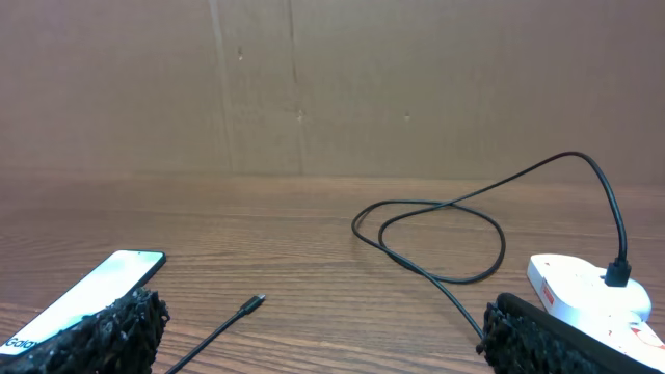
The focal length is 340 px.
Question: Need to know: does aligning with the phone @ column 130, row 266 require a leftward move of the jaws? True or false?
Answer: true

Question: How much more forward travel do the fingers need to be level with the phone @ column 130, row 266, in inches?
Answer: 10.3

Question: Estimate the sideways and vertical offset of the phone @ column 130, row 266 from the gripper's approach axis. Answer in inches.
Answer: left: 9.7, down: 7.5

